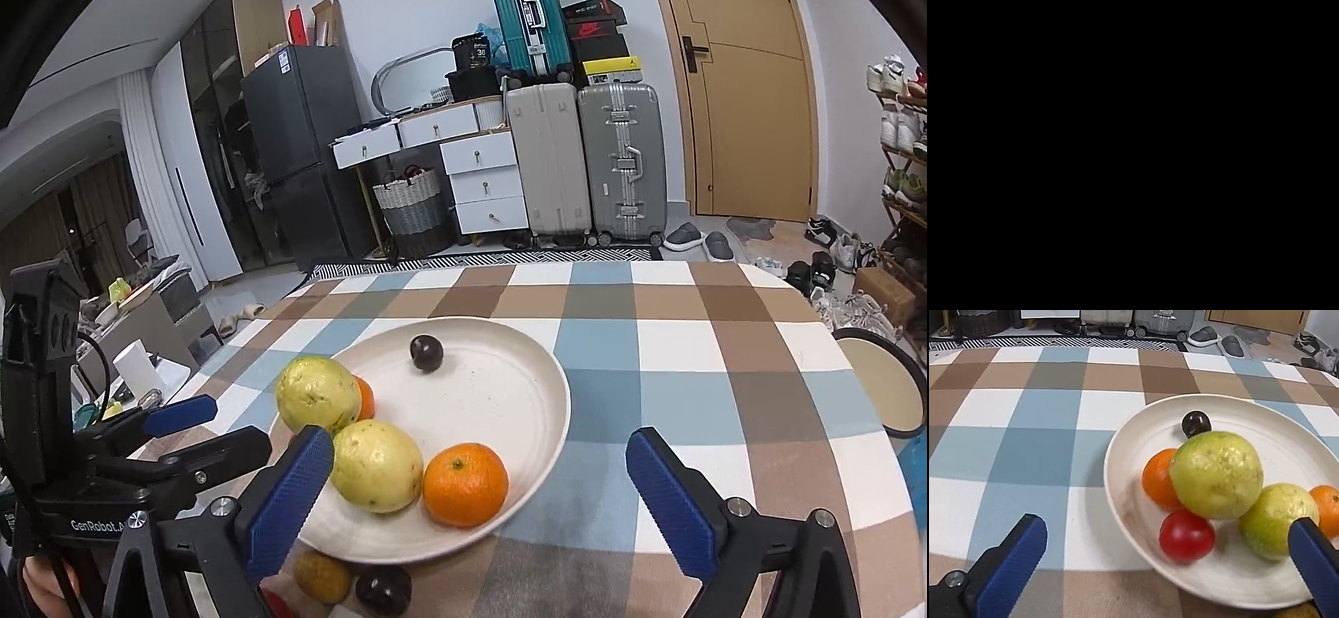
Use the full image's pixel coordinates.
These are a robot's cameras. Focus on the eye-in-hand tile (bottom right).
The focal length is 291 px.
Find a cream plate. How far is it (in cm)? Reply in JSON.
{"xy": [1269, 430], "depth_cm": 27.1}
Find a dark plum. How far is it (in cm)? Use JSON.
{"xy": [1196, 423], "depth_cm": 24.0}
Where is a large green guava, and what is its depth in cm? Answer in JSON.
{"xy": [1215, 475], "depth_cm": 14.2}
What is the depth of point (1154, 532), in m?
0.179
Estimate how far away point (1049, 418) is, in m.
0.253
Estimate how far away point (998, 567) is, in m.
0.069
